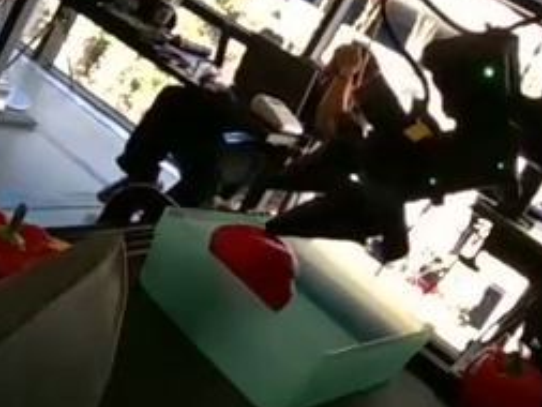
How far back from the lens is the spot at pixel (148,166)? About 97.0 inches from the camera.
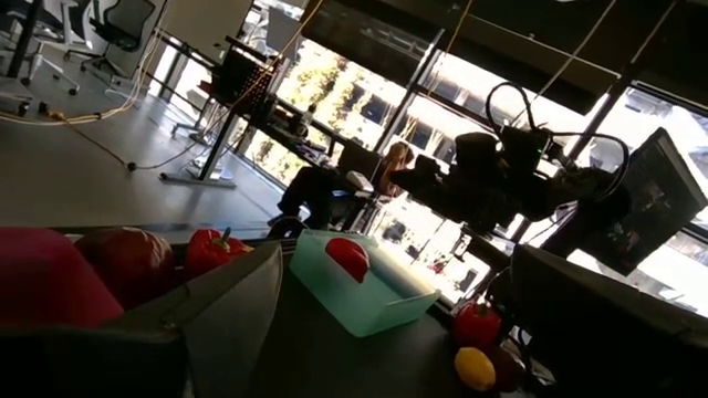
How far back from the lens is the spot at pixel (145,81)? About 146.6 inches from the camera.
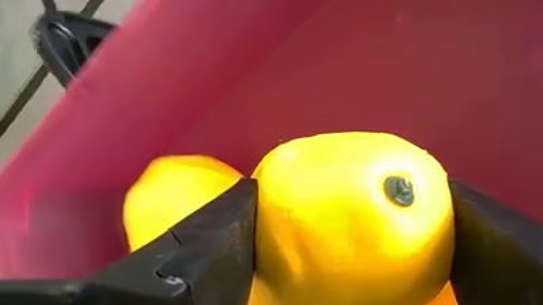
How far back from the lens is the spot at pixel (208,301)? About 3.0 inches from the camera.
